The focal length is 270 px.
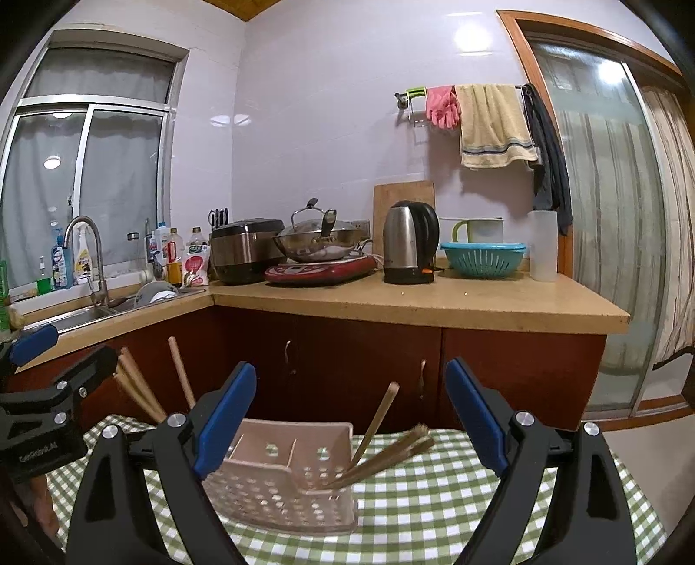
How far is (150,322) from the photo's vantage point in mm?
596

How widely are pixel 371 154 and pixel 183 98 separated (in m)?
1.197

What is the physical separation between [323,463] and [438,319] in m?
0.333

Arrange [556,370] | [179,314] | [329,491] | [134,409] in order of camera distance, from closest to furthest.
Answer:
[329,491] < [556,370] < [134,409] < [179,314]

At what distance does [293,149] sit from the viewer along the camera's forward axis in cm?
120.7

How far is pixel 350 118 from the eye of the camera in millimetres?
1038

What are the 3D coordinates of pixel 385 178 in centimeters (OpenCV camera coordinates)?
(14.9, -48.0, 103.8)

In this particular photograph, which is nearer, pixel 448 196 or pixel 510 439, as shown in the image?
pixel 510 439

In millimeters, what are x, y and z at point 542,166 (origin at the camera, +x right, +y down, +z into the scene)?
(675, -443, 672)

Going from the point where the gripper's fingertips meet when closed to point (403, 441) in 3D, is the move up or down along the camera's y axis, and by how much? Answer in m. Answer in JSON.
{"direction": "down", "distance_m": 0.046}

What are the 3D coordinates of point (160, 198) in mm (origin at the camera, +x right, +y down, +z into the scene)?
(-1049, -524, 1139)

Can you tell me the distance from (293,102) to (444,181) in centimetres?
92.5

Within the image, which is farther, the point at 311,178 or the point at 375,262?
the point at 311,178

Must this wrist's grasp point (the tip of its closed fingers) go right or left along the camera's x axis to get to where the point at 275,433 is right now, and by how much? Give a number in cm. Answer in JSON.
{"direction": "left", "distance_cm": 8.0}

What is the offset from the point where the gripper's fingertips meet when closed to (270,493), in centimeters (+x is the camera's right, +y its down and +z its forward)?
(-7.7, 15.6, 6.6)

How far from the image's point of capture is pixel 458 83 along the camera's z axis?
0.785 meters

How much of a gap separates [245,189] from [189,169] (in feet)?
1.229

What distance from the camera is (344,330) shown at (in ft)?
1.967

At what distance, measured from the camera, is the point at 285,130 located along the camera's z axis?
1.206 m

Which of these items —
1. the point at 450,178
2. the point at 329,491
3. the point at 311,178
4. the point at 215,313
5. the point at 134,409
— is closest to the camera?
the point at 329,491

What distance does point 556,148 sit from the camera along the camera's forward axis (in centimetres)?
60.6

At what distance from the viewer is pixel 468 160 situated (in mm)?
810

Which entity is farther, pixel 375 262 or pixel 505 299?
pixel 375 262

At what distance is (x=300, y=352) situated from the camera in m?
0.678

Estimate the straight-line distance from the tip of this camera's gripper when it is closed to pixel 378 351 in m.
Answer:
0.454

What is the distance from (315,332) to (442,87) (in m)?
0.995

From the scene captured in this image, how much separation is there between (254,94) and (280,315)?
148.6 centimetres
